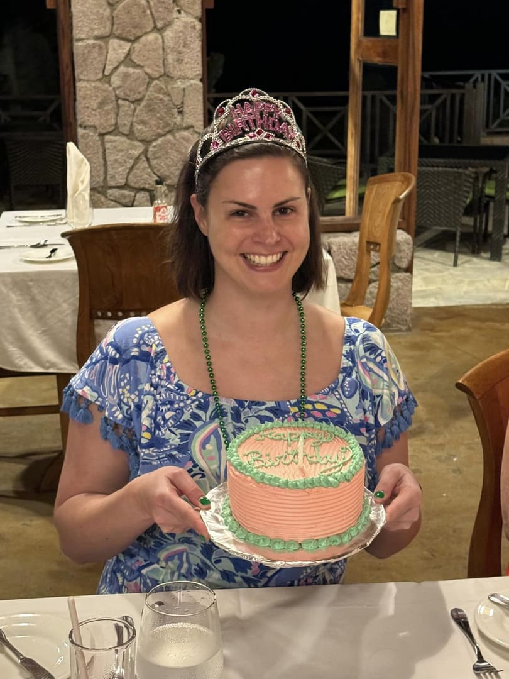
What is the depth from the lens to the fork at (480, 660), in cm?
110.8
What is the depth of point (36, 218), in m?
4.184
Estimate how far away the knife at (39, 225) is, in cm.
411.7
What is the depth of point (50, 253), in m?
3.129
